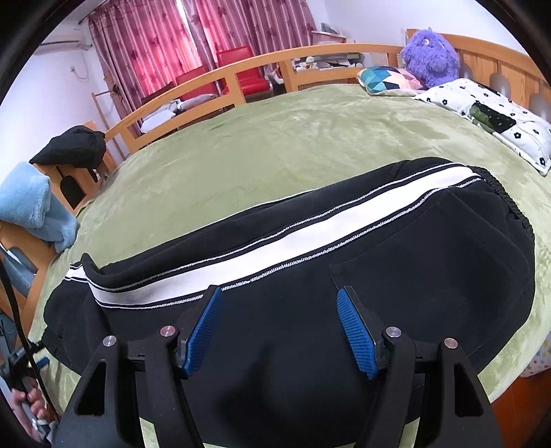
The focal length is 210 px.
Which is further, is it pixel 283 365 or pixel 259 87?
pixel 259 87

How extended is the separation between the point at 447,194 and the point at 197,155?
645 millimetres

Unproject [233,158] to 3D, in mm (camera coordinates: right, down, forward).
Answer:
(-115, -191, 500)

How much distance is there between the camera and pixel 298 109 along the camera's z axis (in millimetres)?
684

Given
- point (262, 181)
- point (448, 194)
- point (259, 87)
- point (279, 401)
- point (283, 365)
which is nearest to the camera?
point (279, 401)

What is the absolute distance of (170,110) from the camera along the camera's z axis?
152.1 cm

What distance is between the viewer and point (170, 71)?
1522mm

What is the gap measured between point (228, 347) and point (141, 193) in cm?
58.1

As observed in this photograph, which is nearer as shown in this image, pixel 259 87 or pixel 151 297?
pixel 151 297

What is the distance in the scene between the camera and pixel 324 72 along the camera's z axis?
842mm

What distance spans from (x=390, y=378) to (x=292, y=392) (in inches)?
4.40

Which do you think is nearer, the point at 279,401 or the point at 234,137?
the point at 279,401

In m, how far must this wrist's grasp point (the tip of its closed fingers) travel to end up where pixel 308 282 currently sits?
0.074

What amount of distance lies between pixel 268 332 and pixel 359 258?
4.44 inches

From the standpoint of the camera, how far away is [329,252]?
8.29 inches

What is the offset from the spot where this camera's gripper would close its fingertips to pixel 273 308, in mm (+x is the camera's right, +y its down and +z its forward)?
(-6, 31, 57)

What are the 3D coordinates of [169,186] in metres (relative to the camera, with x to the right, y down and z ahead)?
(-0.291, -0.127, 0.499)

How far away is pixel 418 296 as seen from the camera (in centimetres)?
15.7

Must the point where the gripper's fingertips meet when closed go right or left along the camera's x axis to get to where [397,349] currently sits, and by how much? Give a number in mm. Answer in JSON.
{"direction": "right", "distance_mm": 44}

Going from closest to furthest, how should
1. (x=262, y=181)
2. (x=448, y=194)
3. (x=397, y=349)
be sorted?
(x=397, y=349)
(x=448, y=194)
(x=262, y=181)

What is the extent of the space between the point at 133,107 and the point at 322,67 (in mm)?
2033

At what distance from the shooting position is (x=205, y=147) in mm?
634

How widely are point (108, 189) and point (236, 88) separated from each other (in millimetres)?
789

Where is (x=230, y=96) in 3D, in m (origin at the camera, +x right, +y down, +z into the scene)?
(-0.239, -0.678, 0.862)

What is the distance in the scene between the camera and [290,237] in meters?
0.218

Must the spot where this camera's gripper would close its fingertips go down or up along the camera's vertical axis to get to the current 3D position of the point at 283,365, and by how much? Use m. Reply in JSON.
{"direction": "down", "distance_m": 0.070}

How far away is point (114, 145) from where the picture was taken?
1564 millimetres
